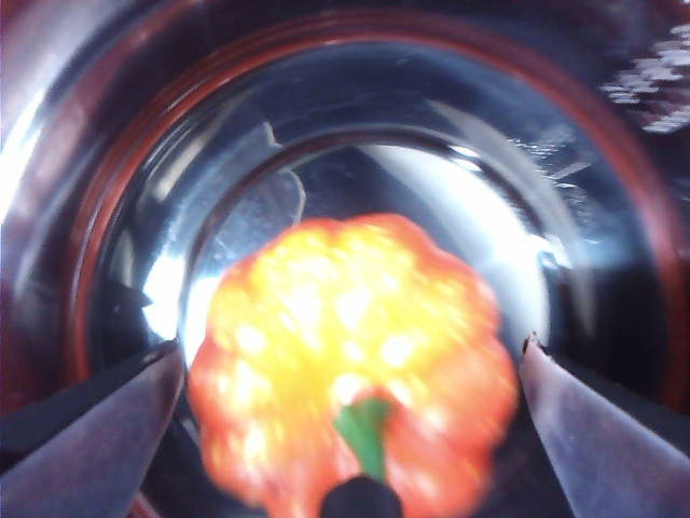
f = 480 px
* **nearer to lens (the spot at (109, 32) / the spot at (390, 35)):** The spot at (109, 32)
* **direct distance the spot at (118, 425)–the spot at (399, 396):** 5.3 cm
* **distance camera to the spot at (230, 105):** 15.9 cm
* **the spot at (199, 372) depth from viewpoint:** 10.6 cm
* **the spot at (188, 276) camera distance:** 16.9 cm
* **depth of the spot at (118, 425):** 9.0 cm
